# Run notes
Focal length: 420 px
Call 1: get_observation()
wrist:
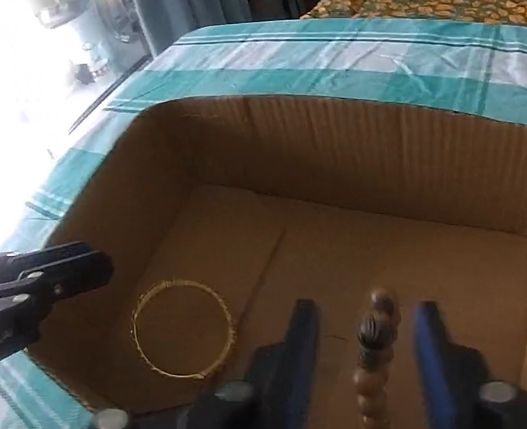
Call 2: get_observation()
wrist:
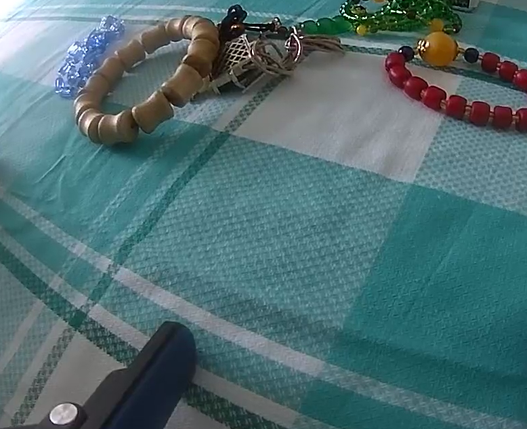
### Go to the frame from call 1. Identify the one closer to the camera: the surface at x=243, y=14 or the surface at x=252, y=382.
The surface at x=252, y=382.

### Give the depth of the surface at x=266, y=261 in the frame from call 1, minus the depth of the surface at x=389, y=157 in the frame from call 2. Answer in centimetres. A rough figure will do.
14 centimetres.

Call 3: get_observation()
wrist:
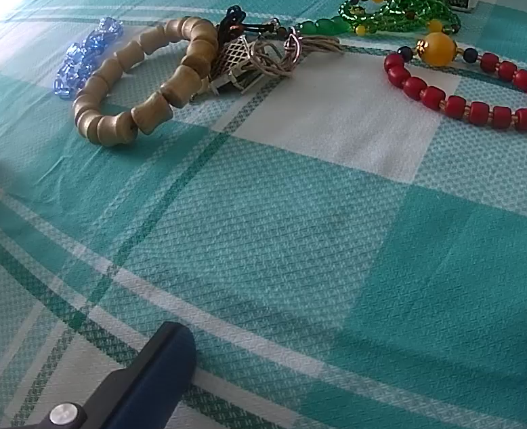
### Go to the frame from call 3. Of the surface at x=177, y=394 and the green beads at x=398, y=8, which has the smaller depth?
The surface at x=177, y=394.

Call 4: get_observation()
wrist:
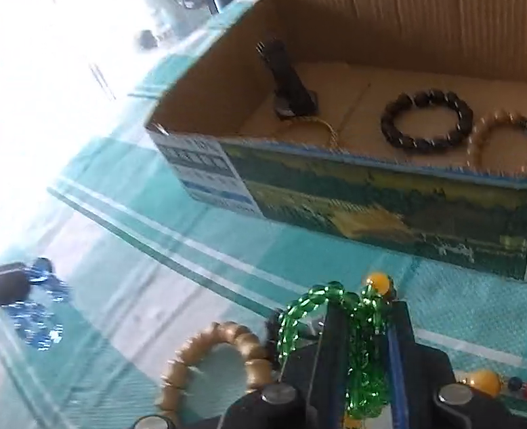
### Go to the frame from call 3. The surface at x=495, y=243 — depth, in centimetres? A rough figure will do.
Roughly 12 centimetres.

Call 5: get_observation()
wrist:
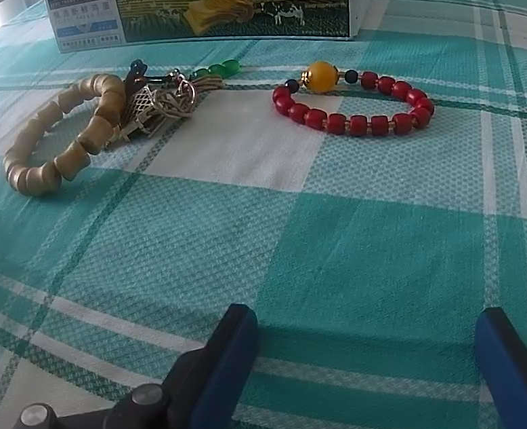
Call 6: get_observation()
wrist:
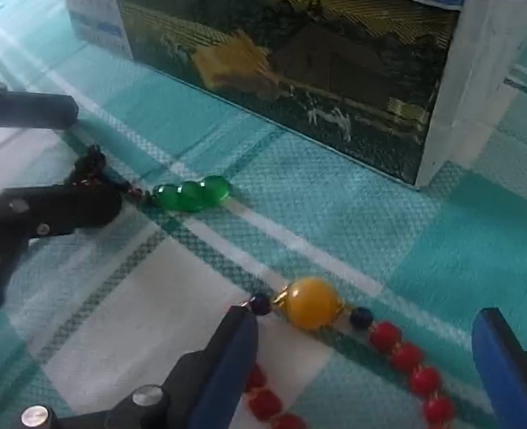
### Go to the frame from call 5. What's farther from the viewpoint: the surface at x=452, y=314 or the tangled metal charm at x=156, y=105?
The tangled metal charm at x=156, y=105.

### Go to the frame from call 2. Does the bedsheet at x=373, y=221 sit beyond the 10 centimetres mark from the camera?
Yes.

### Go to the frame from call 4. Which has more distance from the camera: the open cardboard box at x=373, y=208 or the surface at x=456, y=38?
The surface at x=456, y=38.

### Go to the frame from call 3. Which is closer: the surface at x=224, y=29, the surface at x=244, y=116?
The surface at x=244, y=116.

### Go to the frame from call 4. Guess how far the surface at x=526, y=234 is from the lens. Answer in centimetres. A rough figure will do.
Roughly 17 centimetres.

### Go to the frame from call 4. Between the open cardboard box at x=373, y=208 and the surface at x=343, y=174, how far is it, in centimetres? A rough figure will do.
Roughly 3 centimetres.

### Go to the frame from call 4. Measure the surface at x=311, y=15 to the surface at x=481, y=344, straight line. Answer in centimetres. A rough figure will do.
Roughly 32 centimetres.

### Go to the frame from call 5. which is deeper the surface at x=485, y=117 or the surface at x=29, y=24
The surface at x=29, y=24.

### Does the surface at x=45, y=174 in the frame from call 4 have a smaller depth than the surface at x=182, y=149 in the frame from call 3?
No.

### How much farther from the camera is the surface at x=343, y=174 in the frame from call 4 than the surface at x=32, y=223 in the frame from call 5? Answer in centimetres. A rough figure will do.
3 centimetres.

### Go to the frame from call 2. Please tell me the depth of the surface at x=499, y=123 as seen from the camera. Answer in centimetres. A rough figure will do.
Roughly 15 centimetres.

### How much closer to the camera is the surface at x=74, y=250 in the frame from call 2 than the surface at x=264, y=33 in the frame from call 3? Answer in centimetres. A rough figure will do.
6 centimetres.

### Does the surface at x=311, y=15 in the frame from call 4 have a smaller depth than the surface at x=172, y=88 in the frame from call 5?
No.

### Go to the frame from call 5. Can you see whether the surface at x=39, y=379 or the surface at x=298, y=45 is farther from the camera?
The surface at x=298, y=45.

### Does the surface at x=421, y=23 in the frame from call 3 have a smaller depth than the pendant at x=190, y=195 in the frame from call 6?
No.

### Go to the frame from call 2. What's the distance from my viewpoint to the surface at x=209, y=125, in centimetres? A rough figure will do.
Roughly 18 centimetres.

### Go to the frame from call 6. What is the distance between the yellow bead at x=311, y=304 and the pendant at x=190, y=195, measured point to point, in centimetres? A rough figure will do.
Roughly 7 centimetres.

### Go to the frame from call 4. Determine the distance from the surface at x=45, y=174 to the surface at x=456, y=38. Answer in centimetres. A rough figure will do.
Roughly 51 centimetres.

